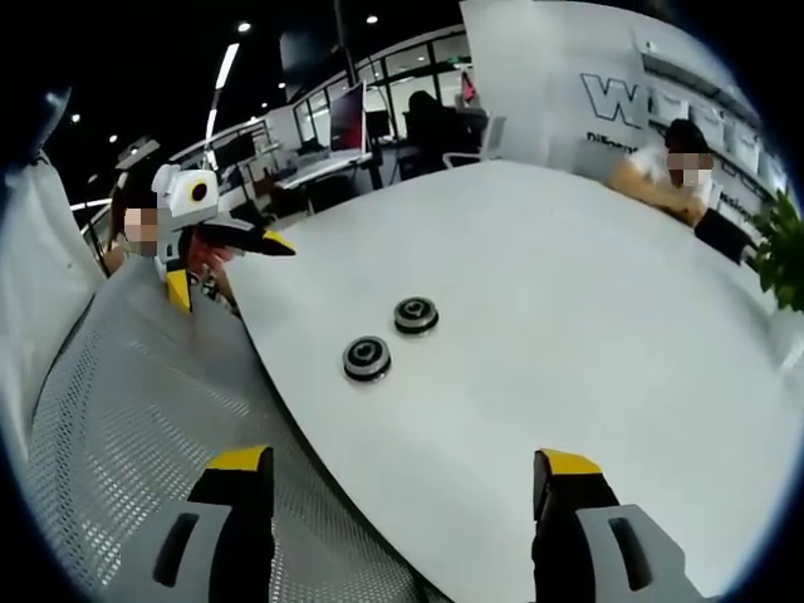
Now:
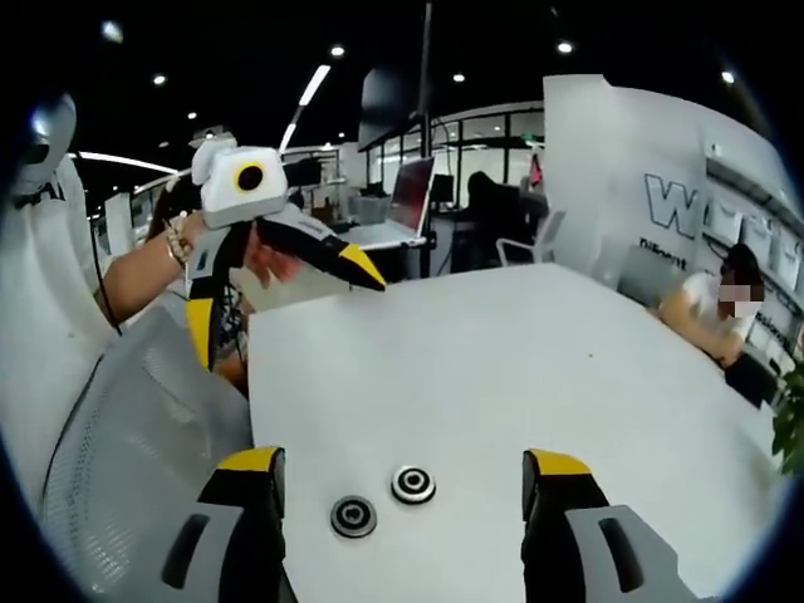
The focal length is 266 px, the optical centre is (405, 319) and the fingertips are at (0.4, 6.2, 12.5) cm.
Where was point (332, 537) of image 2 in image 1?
[349, 386]
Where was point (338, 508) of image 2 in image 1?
[349, 350]
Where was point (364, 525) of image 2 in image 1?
[377, 360]
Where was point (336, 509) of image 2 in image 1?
[347, 352]
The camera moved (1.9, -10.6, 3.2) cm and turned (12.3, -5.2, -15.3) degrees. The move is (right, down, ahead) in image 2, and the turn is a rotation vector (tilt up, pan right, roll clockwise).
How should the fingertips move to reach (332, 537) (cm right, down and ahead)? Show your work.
In image 1: (349, 386)
Lens distortion: too large to triangulate
Depth by eye: about 17.9 cm
Right of the camera: about -6.8 cm
Down from the camera: about 20.2 cm
From the fingertips = (right, down, depth) - fingertips = (-6.8, 20.2, 17.9) - (0.4, 6.2, 12.5) = (-7.2, 14.0, 5.4) cm
Between the fingers? no
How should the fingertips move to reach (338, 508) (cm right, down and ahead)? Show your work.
In image 1: (349, 350)
Lens distortion: too large to triangulate
Depth by eye: about 19.4 cm
Right of the camera: about -6.1 cm
Down from the camera: about 17.3 cm
From the fingertips = (right, down, depth) - fingertips = (-6.1, 17.3, 19.4) - (0.4, 6.2, 12.5) = (-6.5, 11.1, 6.9) cm
Between the fingers? no
